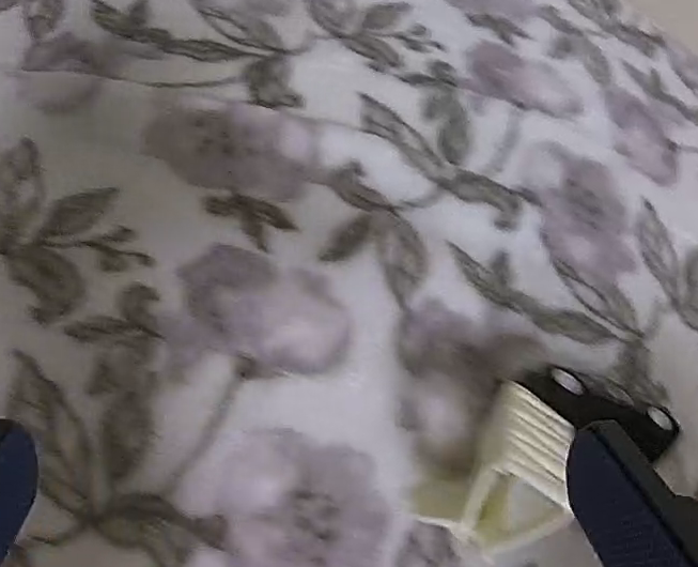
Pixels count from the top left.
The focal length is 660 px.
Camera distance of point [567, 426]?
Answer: 21.8 cm
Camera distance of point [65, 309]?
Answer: 22.0 cm
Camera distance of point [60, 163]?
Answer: 24.3 cm
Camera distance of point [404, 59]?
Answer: 31.8 cm
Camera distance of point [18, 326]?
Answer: 21.3 cm
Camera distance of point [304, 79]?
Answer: 29.4 cm
